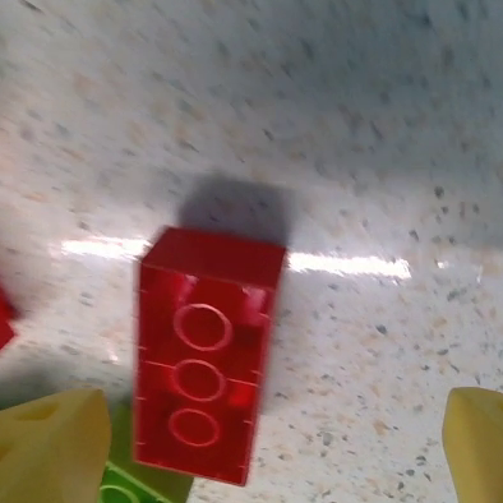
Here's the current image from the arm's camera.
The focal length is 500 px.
How wide is the upturned red brick @ <204, 350>, so I know how far to open the claw? Round it.
3 cm
How far from the camera would you say the lime brick @ <132, 497> is? Round it.
14 cm
What is the length of the upturned red brick @ <204, 350> at its widest or tallest, whichever is longer? Round it.
7 cm
